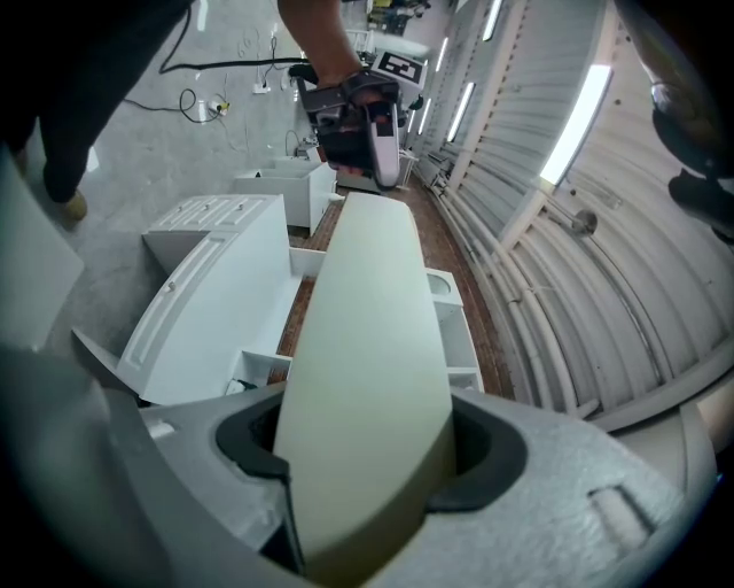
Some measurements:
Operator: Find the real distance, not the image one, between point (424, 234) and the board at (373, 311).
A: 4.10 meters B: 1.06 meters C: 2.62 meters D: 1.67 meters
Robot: C
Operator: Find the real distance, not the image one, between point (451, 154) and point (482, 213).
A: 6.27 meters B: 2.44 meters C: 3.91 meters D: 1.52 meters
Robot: B
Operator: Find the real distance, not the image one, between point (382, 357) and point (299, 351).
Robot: 0.04 meters.
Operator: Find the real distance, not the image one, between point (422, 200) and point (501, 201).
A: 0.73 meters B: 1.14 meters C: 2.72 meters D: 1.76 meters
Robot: D
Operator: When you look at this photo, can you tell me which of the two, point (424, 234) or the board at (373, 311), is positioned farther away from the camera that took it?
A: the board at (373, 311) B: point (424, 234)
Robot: B
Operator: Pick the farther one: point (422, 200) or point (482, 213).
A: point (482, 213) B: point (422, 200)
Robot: B
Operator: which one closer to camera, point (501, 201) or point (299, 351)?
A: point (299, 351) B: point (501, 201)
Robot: A
